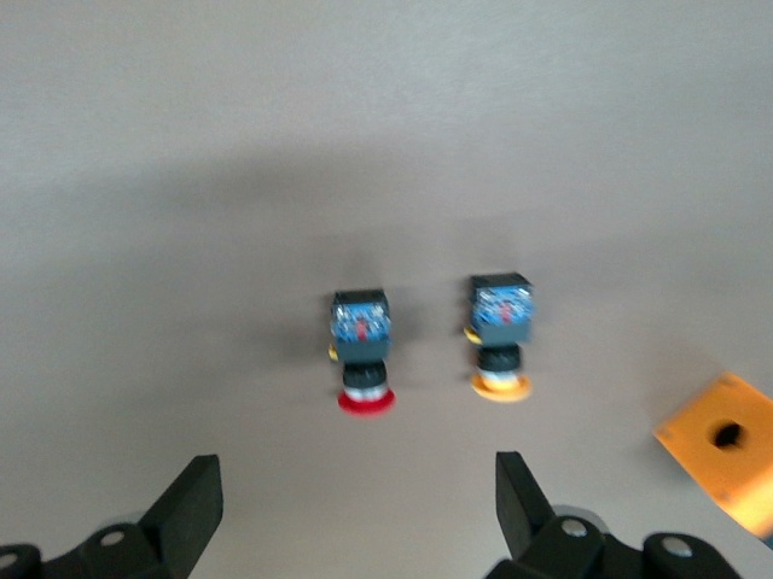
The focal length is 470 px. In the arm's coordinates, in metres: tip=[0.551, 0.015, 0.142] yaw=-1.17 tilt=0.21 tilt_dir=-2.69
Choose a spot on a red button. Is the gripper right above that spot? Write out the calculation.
Red button: pixel (362, 350)
Where the gripper would land: (366, 324)
Error right in the picture ≈ -0.003 m
Error up in the picture ≈ -0.017 m
Picture right, in the arm's axes = (cos(yaw), sin(yaw)) = (cos(-1.17), sin(-1.17)) = (0.390, -0.921)
Picture up, in the arm's axes = (-sin(yaw), cos(yaw)) = (0.921, 0.390)
Move = error right * picture right + error up * picture up = -0.003 * (0.390, -0.921) + (-0.017) * (0.921, 0.390) = (-0.017, -0.004) m
Target = tip + move = (0.551, 0.015) + (-0.017, -0.004) = (0.534, 0.011) m
Length of the move = sqrt((-0.017)^2 + (-0.004)^2) = 0.017 m
Lined up (within 0.02 m)? 0.017 < 0.02, so yes
